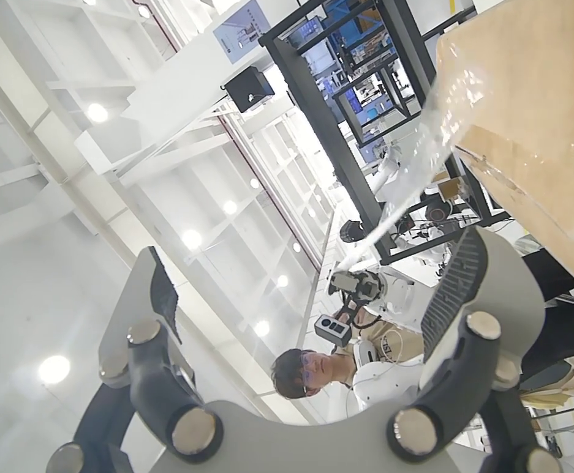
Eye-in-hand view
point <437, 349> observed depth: 81 millimetres.
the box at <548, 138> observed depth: 142 millimetres.
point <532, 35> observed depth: 132 millimetres.
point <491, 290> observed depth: 77 millimetres.
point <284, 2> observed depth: 3278 millimetres.
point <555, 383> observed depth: 976 millimetres.
